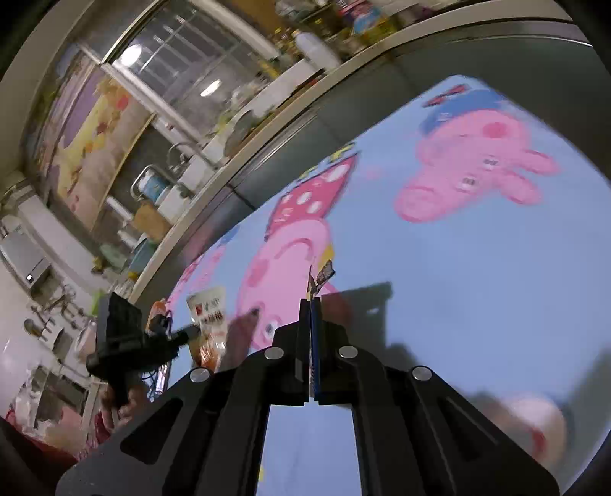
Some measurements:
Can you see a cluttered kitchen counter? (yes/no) yes
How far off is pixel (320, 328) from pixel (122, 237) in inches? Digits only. 77.2
